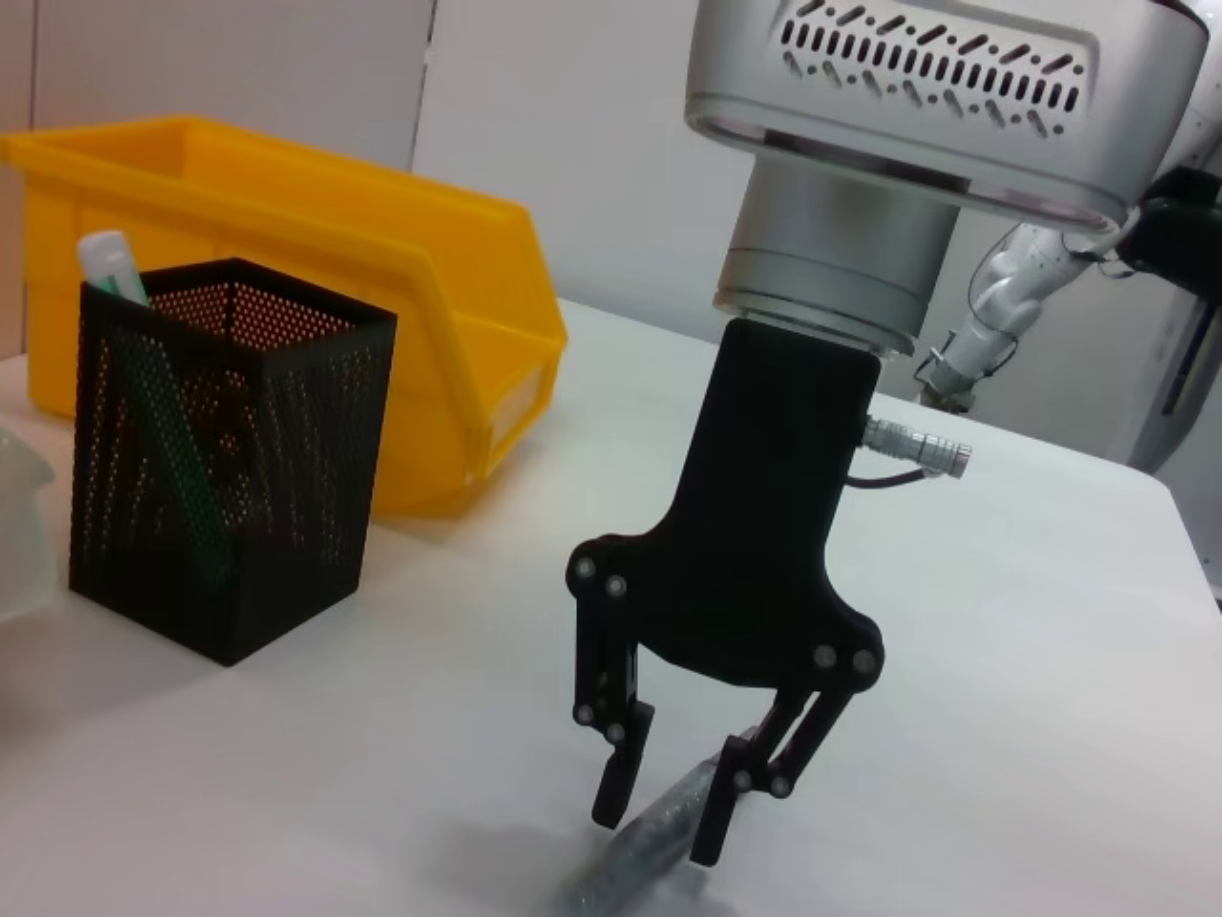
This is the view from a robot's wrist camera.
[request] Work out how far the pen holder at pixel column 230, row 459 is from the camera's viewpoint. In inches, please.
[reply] 14.1 in
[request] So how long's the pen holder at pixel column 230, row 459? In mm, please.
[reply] 145 mm
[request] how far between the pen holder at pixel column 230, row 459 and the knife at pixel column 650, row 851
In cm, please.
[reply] 17.2 cm
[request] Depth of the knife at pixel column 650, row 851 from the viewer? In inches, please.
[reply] 13.2 in
